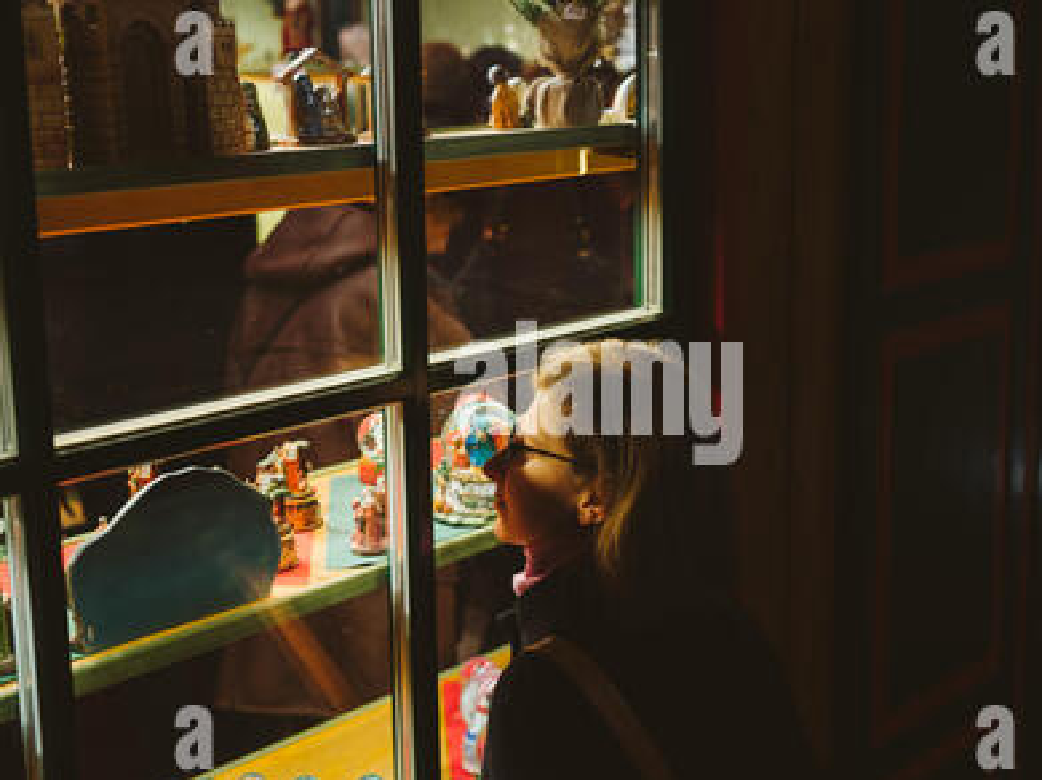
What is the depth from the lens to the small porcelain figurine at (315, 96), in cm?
151.4
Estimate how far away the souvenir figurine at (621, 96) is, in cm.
181.5
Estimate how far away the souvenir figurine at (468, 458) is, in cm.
171.7
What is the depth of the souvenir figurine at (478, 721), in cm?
194.0
